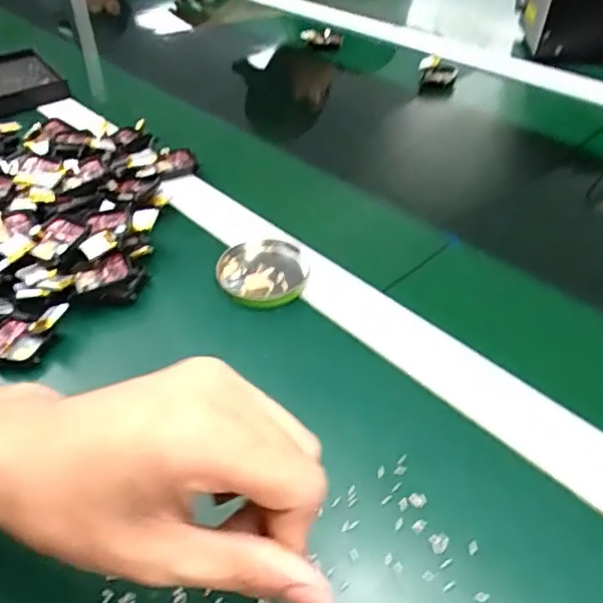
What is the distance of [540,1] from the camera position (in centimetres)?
69.2

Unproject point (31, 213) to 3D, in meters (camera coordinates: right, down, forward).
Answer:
(-0.208, -0.068, 0.427)

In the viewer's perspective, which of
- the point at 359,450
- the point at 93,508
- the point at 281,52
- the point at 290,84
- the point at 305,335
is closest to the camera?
the point at 93,508

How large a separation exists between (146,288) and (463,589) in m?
0.27

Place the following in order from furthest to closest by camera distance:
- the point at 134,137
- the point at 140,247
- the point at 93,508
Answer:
the point at 134,137
the point at 140,247
the point at 93,508

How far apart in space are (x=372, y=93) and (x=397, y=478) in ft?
4.57

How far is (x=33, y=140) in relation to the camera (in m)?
0.51

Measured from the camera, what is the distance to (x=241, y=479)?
0.17m

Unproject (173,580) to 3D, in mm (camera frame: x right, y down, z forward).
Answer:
(-41, 88, 183)

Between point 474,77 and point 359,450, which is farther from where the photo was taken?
point 474,77

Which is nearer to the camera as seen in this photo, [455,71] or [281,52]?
[455,71]

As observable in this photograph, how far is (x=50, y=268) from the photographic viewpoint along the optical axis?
38.8 cm

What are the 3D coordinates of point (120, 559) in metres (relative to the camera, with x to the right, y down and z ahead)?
(-0.057, 0.081, 0.181)

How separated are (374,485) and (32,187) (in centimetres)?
34.1

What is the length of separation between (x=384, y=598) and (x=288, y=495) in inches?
4.67

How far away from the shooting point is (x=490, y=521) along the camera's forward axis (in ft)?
0.95

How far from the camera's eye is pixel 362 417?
339 millimetres

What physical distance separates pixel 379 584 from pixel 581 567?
0.09 metres

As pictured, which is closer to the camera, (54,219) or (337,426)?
(337,426)

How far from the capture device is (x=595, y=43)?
0.71m

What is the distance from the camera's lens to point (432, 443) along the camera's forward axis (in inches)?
12.71

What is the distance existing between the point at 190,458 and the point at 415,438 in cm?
18.5

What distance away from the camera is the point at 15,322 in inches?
14.88
